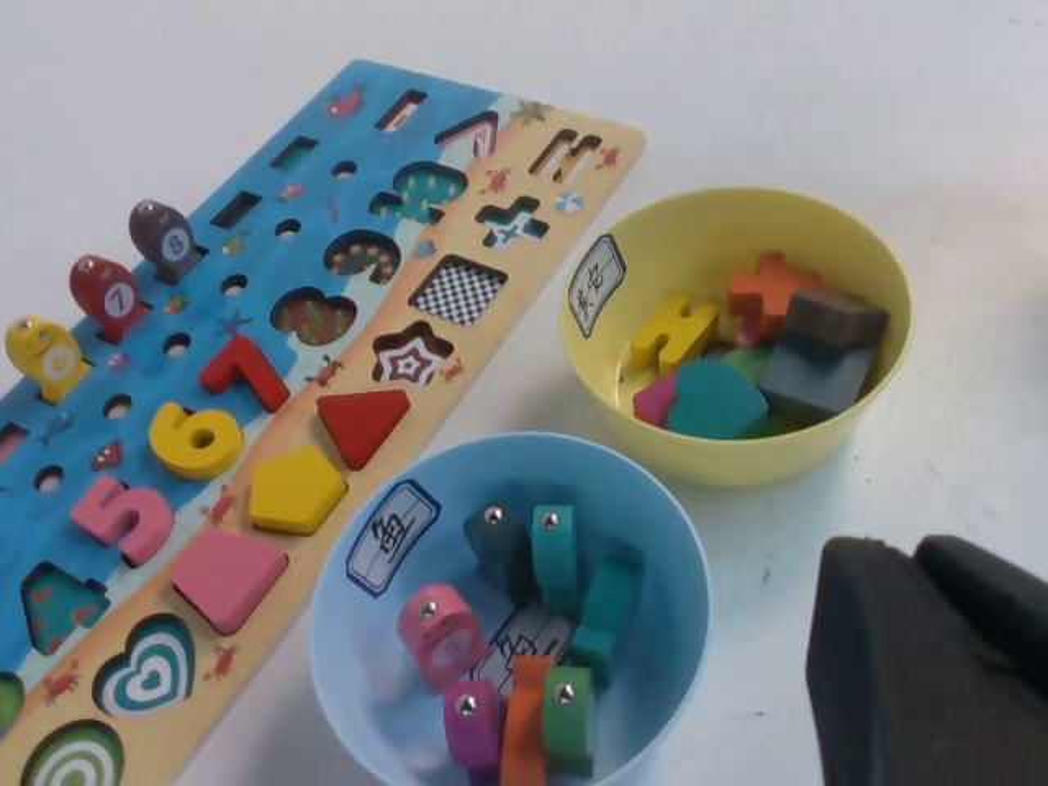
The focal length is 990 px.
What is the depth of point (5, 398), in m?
0.422
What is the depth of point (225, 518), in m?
0.365
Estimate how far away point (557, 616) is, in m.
0.323
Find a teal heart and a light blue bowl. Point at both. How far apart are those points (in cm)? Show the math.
Teal heart: at (718, 405), depth ≈ 34.1 cm
Light blue bowl: at (380, 704), depth ≈ 29.9 cm
Gap in the image plane ≈ 14.1 cm
Depth gap = 34.1 - 29.9 = 4.2 cm
Straight-line distance = √(gap in the image plane² + depth gap²) = √(14.1² + 4.2²) = 14.7 cm
